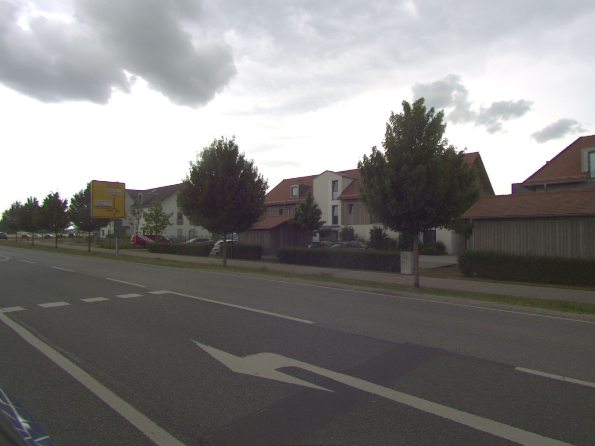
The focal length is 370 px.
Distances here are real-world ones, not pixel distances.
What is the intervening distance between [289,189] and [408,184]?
37.4 metres

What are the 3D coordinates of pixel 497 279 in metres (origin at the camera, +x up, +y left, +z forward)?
(-2.50, -9.16, 16.83)

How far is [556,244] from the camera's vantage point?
52.6 feet

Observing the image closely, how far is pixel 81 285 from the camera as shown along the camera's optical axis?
428 inches

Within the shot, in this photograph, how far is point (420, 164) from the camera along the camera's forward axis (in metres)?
12.4

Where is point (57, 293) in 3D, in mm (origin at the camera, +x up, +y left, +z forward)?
(-1672, 5893, 9243)

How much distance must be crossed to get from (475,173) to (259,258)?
736 inches

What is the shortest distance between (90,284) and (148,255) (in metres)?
29.4

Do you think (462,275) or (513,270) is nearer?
(513,270)

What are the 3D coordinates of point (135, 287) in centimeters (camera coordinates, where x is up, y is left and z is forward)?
(-175, 450, 1044)

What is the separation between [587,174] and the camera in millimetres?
26874

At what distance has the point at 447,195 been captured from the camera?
11841 millimetres

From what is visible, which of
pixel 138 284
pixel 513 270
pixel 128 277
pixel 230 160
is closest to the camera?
pixel 138 284

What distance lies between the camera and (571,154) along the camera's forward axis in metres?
30.1

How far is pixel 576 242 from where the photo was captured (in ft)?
51.0

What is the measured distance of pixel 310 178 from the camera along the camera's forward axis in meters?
52.9

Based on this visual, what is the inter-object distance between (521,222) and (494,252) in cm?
186

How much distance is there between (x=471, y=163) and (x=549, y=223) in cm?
601

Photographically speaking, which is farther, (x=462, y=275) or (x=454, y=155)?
(x=462, y=275)

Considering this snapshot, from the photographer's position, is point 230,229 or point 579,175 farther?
point 579,175

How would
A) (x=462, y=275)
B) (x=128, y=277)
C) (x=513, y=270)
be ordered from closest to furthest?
(x=128, y=277)
(x=513, y=270)
(x=462, y=275)

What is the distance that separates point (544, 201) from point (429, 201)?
9.42 m

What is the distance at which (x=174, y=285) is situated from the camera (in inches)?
427
